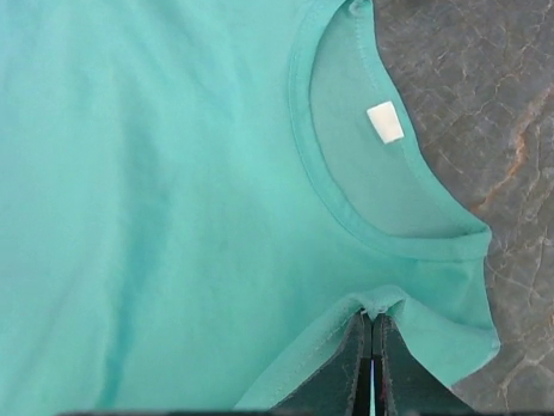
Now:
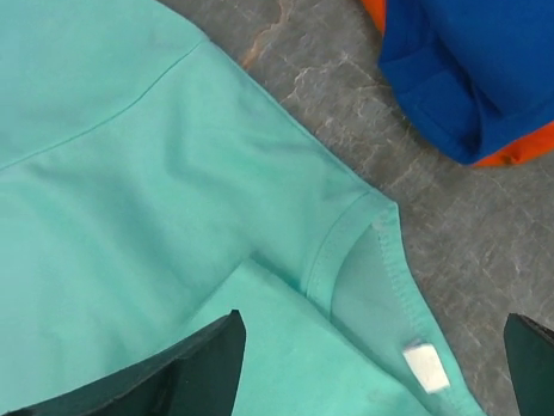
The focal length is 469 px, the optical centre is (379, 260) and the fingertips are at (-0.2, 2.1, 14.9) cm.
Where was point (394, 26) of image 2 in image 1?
out of view
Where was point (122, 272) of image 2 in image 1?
[143, 28]
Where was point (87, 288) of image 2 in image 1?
[114, 38]
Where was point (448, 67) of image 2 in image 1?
out of view
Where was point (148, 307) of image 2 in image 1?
[161, 58]
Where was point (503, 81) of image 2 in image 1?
out of view
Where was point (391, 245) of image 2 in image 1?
[364, 35]
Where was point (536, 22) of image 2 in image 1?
out of view
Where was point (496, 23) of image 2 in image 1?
out of view
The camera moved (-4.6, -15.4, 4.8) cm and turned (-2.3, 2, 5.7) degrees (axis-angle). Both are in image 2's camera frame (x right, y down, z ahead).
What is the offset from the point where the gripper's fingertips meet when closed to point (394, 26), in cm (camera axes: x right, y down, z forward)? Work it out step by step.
Same point in image 1: out of view, so can't triangulate
Estimated depth ≈ 24.9 cm
Right of the camera = (x - centre x) × depth / focal length = (394 - 379) × 24.9 / 469 = 0.8 cm
Down from the camera = (y - centre y) × depth / focal length = (26 - 260) × 24.9 / 469 = -12.4 cm
Offset = (right, down, depth) - fingertips = (0.8, -12.4, 24.9) - (-0.2, 2.1, 14.9) = (1.0, -14.5, 10.0) cm
Is that point where the fingertips would close? no
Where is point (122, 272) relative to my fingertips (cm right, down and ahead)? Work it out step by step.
Same point in image 1: (143, 28)
Lens distortion: small
With the camera's turn undone = (143, 28) rotated by (2.3, -2, -5.7) degrees = (93, 26)
Parallax in y = 26 - 272 = -246 px
Pixels from centre = 26 - 260 = -234 px
Depth = (focal length × move down - pixels from centre × move ahead) / parallax = (469 × (-15.4) - (-234) × 4.8) / (-246) = (-7222.6 - (-1123.2)) / (-246) = -6099.4 / (-246) = 24.8 cm
Right of the camera ≈ -13.8 cm
Down from the camera ≈ 0.6 cm
Offset = (right, down, depth) - fingertips = (-13.8, 0.6, 24.8) - (-0.2, 2.1, 14.9) = (-13.6, -1.5, 9.9) cm
Is that point where the fingertips would close? no
